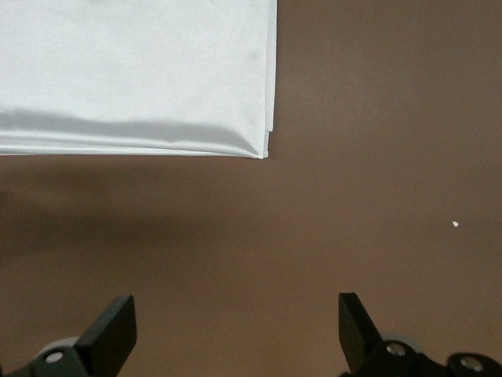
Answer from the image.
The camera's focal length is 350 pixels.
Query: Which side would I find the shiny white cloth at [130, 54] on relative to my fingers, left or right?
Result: left
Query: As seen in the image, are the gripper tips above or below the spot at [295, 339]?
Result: above
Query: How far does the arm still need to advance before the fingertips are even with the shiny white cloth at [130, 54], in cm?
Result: about 34 cm
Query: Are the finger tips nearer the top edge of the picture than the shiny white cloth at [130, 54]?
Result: no
